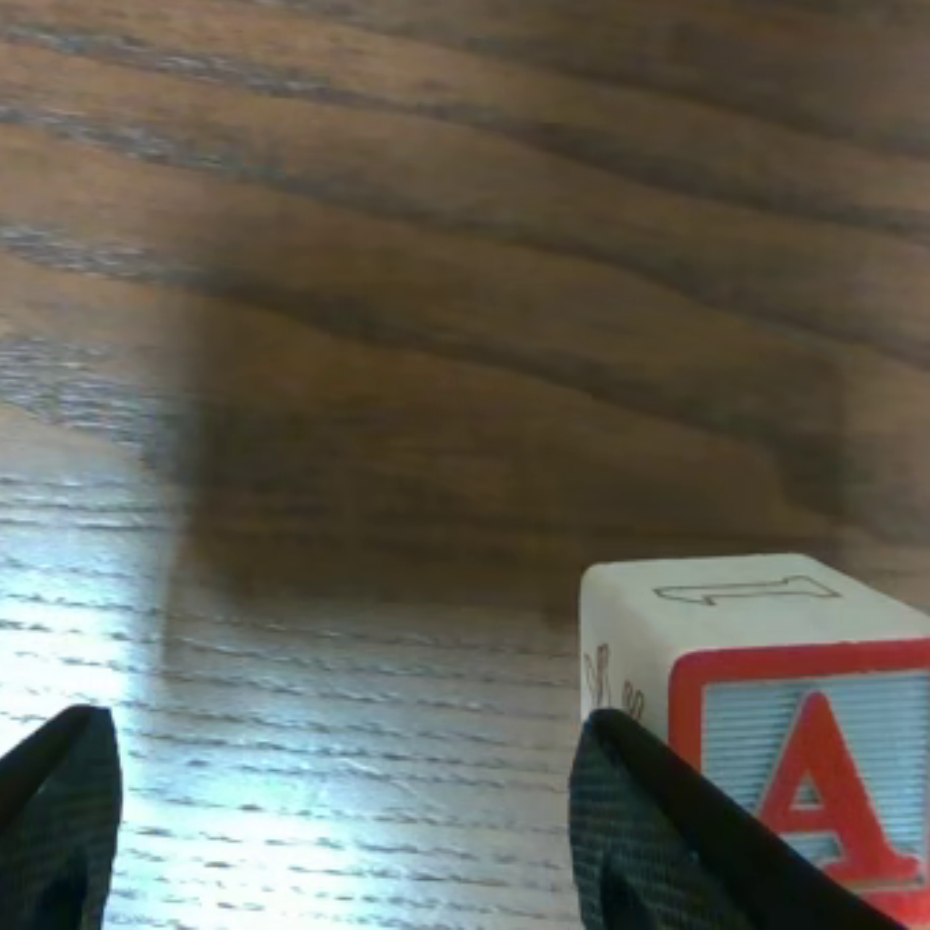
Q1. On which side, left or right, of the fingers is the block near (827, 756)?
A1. right

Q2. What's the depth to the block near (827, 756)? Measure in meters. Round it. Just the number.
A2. 0.09

